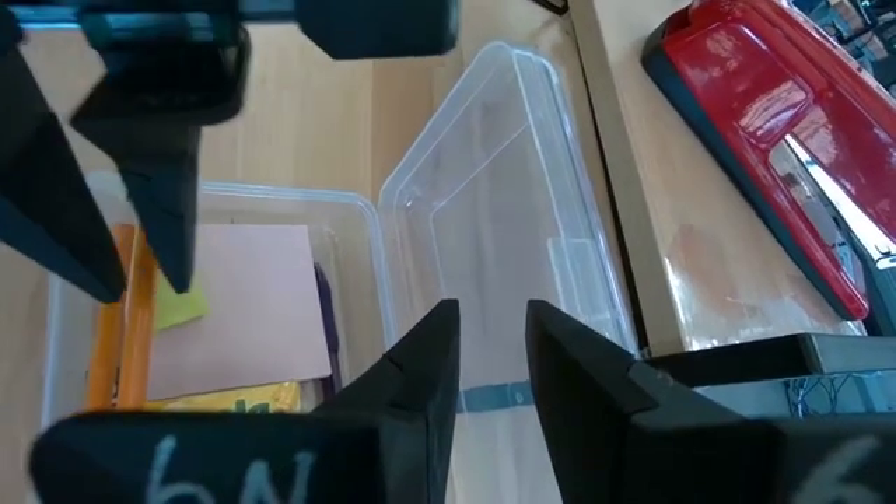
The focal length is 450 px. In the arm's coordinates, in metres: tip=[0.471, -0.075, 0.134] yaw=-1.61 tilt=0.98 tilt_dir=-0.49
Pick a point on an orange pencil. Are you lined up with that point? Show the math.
Orange pencil: at (109, 319)
Spot straight below the gripper: (303, 406)
Error right in the picture ≈ -0.080 m
Error up in the picture ≈ 0.011 m
Picture right, in the arm's axes = (cos(yaw), sin(yaw)) = (cos(-1.61), sin(-1.61)) = (-0.039, -0.999)
Picture up, in the arm's axes = (-sin(yaw), cos(yaw)) = (0.999, -0.039)
Move = error right × picture right + error up × picture up = -0.080 × (-0.039, -0.999) + 0.011 × (0.999, -0.039) = (0.014, 0.079) m
Goal = tip + move = (0.471, -0.075) + (0.014, 0.079) = (0.485, 0.004) m
Distance to move = √(0.014² + 0.079²) = 0.080 m
Lined up (within 0.02 m)? 0.080 ≥ 0.02, so no
